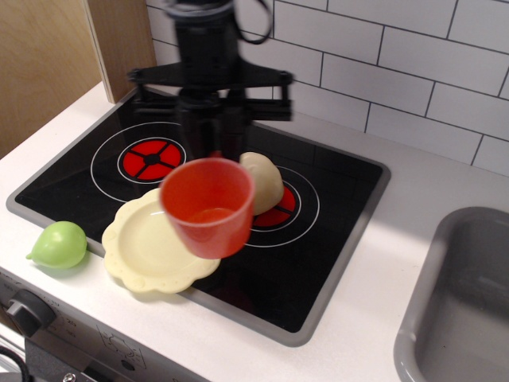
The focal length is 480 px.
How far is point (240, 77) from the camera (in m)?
0.296
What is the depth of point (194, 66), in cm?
28.5
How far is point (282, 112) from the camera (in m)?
0.305
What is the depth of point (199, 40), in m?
0.274
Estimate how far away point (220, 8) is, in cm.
26.2
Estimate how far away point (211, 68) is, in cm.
28.4
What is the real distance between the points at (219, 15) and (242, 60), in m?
0.057
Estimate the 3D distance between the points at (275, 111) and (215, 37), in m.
0.061
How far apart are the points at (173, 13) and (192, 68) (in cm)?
3.5
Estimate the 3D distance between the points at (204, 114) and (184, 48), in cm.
4.8
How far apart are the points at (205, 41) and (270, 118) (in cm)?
6.4
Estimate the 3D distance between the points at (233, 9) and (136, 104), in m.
0.092
